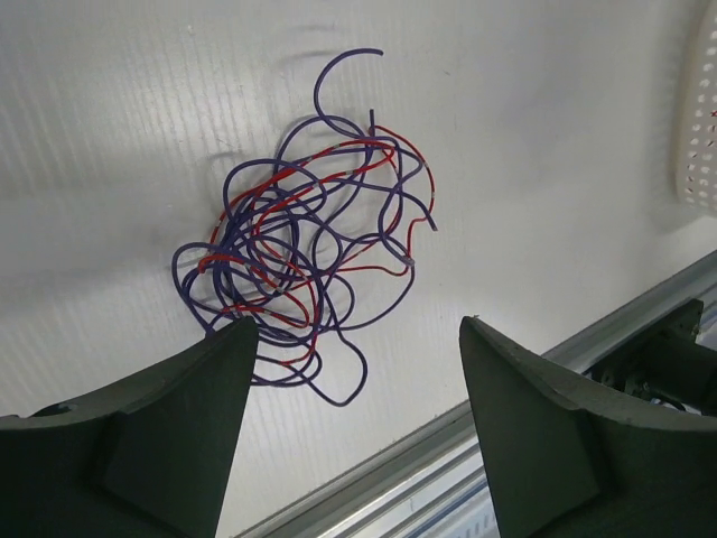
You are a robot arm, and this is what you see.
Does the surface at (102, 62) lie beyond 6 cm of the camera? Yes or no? yes
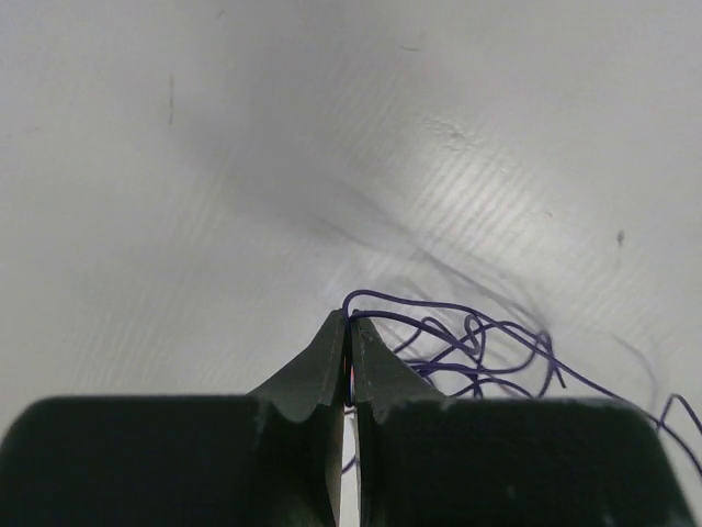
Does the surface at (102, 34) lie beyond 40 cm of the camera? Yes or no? no
